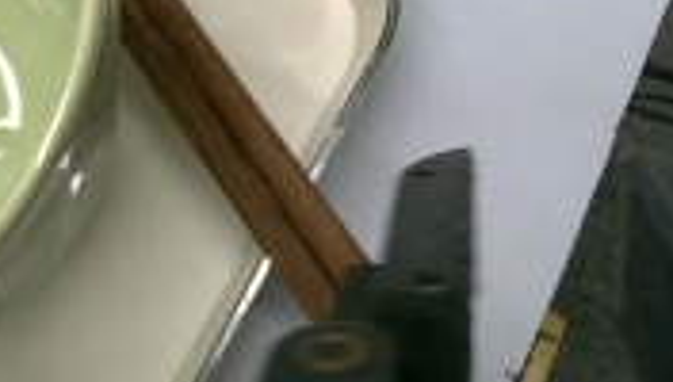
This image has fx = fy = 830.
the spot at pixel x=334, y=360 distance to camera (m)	0.07
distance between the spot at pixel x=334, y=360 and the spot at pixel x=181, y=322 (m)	0.10
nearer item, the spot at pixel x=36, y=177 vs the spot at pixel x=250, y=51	spot at pixel x=36, y=177
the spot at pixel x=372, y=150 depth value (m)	0.17
